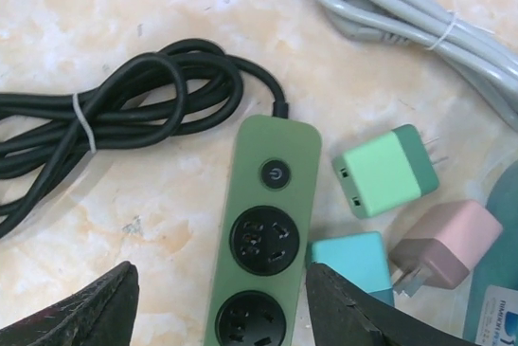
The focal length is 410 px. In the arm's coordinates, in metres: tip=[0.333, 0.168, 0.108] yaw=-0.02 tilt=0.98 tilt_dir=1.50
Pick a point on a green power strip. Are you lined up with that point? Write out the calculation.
Green power strip: pixel (278, 143)
Spot straight below the gripper: (216, 265)
Error right in the image ≈ 0.032 m
Error up in the image ≈ 0.066 m
Image right, in the arm's axes = (cos(yaw), sin(yaw)) = (cos(-0.02), sin(-0.02)) = (1.000, -0.020)
Image up, in the arm's axes = (-sin(yaw), cos(yaw)) = (0.020, 1.000)
Move = error right × image right + error up × image up = 0.032 × (1.000, -0.020) + 0.066 × (0.020, 1.000) = (0.033, 0.065) m
New position = tip + move = (0.333, 0.168) + (0.033, 0.065) = (0.366, 0.233) m
Distance to move = √(0.033² + 0.065²) = 0.073 m
Lined up (within 0.02 m)? 0.073 ≥ 0.02, so no
